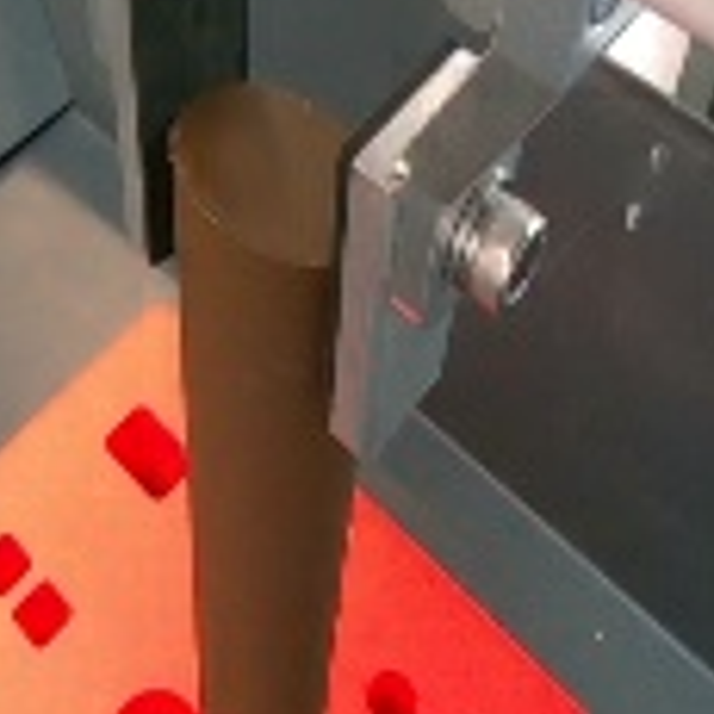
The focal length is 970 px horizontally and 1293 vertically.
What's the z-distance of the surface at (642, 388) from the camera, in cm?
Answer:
41.4 cm.
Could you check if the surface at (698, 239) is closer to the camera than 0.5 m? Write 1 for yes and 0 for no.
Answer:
1
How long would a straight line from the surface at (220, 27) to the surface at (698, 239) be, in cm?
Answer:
28.1 cm.
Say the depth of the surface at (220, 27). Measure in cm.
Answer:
14.5 cm.
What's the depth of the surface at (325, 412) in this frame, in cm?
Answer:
15.0 cm.
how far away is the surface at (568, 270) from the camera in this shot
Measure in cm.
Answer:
41.8 cm.
